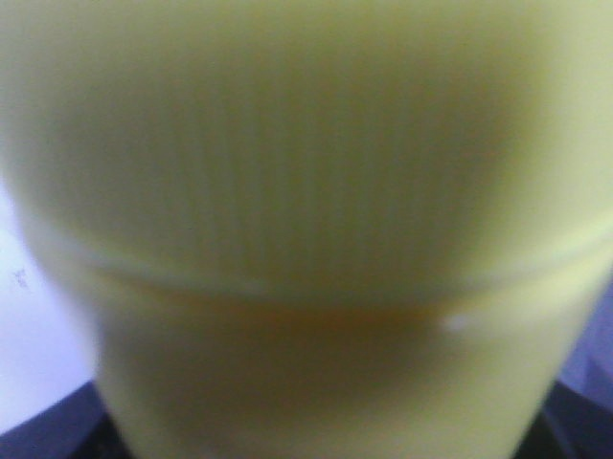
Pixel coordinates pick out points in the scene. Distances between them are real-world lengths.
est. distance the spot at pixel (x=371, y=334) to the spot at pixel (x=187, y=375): 33 mm
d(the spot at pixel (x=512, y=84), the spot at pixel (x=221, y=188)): 132 mm
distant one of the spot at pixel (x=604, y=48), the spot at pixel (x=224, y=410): the spot at pixel (x=604, y=48)
